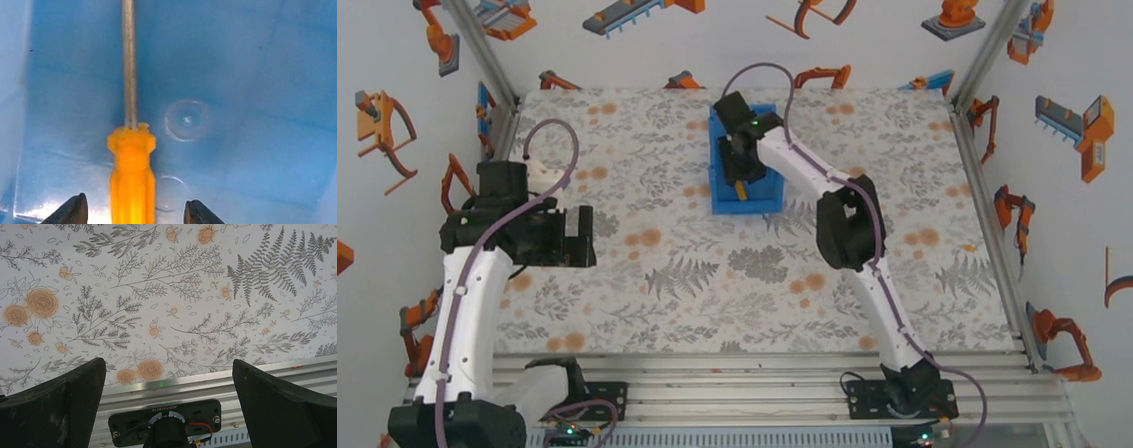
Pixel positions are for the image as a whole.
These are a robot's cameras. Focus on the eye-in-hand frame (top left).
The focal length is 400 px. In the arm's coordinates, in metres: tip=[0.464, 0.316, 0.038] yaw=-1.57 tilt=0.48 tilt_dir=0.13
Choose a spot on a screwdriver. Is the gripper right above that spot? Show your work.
Screwdriver: at (132, 218)
Spot straight below the gripper: (134, 206)
Error right in the image ≈ -0.001 m
Error up in the image ≈ -0.004 m
Image right, in the arm's axes = (cos(yaw), sin(yaw)) = (cos(-1.57), sin(-1.57)) = (0.001, -1.000)
Image up, in the arm's axes = (-sin(yaw), cos(yaw)) = (1.000, 0.001)
Move = error right × image right + error up × image up = -0.001 × (0.001, -1.000) + (-0.004) × (1.000, 0.001) = (-0.004, 0.001) m
Target = tip + move = (0.464, 0.316) + (-0.004, 0.001) = (0.460, 0.317) m
Length of the move = √((-0.004)² + 0.001²) = 0.004 m
Lined up (within 0.02 m)? 0.004 < 0.02, so yes
